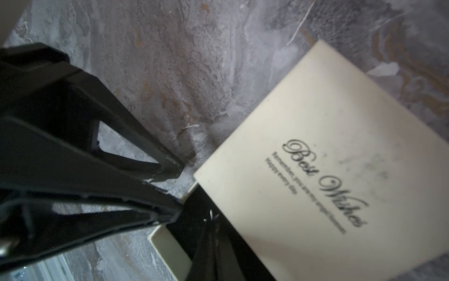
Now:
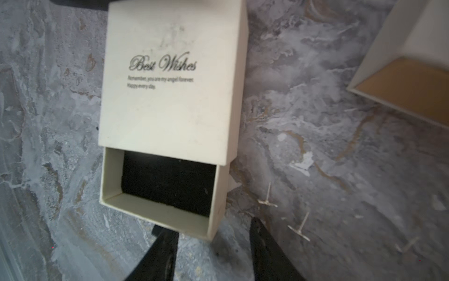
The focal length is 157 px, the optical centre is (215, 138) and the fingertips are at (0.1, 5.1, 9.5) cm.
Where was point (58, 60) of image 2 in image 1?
[107, 73]
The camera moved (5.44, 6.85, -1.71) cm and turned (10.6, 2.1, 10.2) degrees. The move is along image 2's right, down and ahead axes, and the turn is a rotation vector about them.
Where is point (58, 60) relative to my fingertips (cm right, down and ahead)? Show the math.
In image 1: (107, 73)
Lens distortion: small
Without the rotation = (107, 73) rotated by (-10.6, -2.1, -10.2) degrees = (96, 123)
Disparity in y = 123 - 60 = 63 px
Pixels from centre = 123 - 138 = -15 px
Depth = (focal length * move down - pixels from centre * move ahead) / disparity = (157 * 6.85 - (-15) * (-1.71)) / 63 = (1075.45 - 25.65) / 63 = 1049.8 / 63 = 16.7 cm
Right of the camera: about -16.7 cm
Down from the camera: about -7.8 cm
From the fingertips = (right, down, depth) - fingertips = (-16.7, -7.8, 16.7) - (0.1, 5.1, 9.5) = (-16.8, -12.9, 7.2) cm
Would the fingertips close on that exact spot? no
